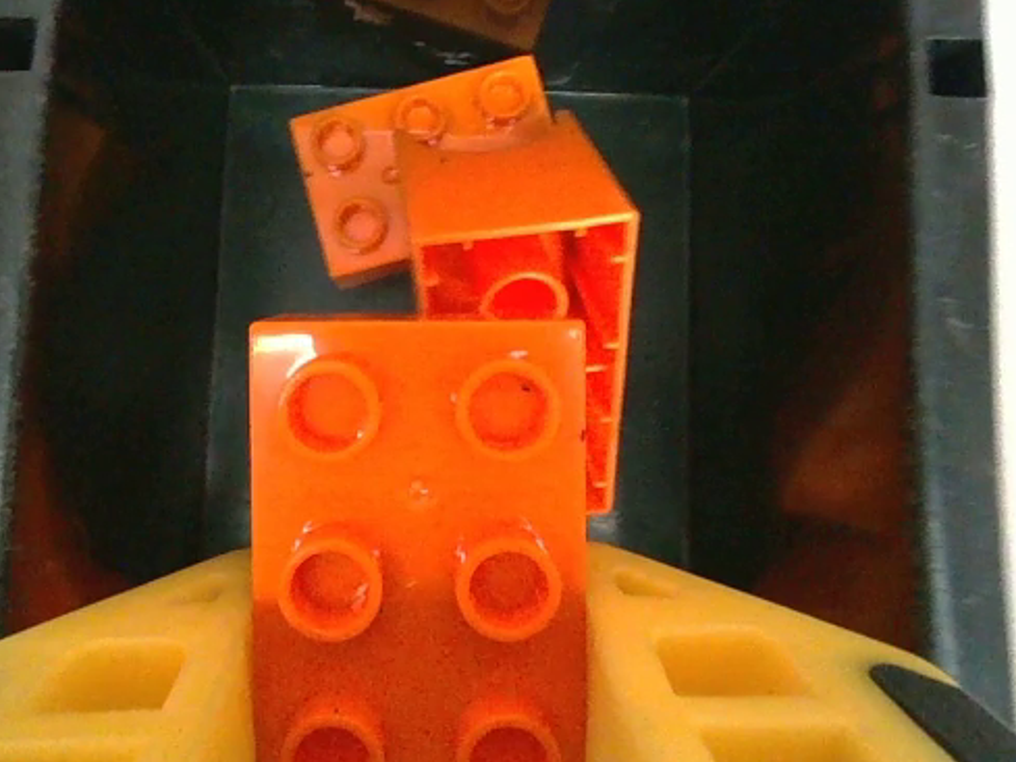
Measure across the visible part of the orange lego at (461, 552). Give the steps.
True span ≈ 3.1 cm
Opposite edges: (253, 554), (584, 551)
Span in the image = √((584 − 253)² + (554 − 551)²) = 331 px
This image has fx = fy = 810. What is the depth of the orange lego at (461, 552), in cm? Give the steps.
Depth = focal length × true span ÷ span in the image = 810 × 3.1 ÷ 331 = 7.6 cm
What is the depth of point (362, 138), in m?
0.15
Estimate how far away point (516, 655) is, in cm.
7.4
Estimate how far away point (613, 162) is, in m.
0.17
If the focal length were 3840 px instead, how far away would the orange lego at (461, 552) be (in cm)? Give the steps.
Depth = focal length × true span ÷ span in the image = 3840 × 3.1 ÷ 331 = 36.0 cm
